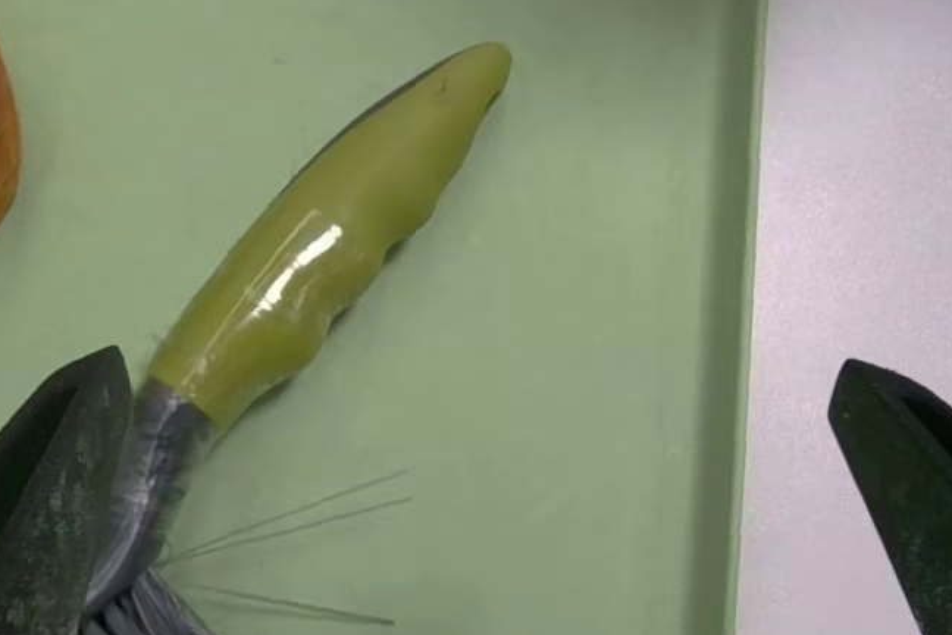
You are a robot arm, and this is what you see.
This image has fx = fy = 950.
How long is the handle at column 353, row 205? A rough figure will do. approx. 4 inches
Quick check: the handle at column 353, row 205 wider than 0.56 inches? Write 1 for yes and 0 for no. 1
